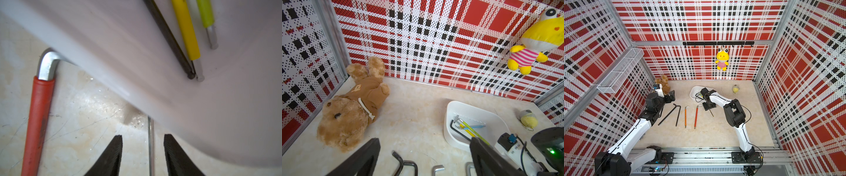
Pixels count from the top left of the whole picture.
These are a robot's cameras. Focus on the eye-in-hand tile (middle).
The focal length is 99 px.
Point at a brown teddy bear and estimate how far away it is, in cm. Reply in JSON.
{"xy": [350, 109], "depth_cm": 26.7}
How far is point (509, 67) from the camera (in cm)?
44.0
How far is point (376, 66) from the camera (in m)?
0.390
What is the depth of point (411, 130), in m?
0.364
